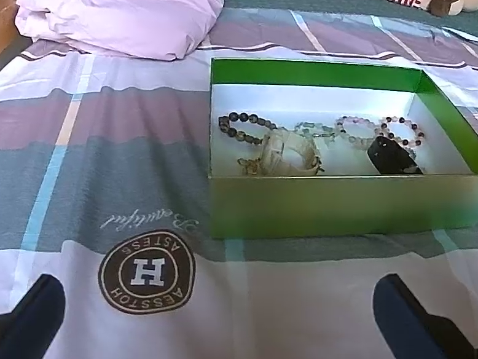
The real-world width of the round brown emblem @ x=147, y=273 is close to 79 mm.
The distance from the camera to the green box @ x=249, y=207 is 292 mm.
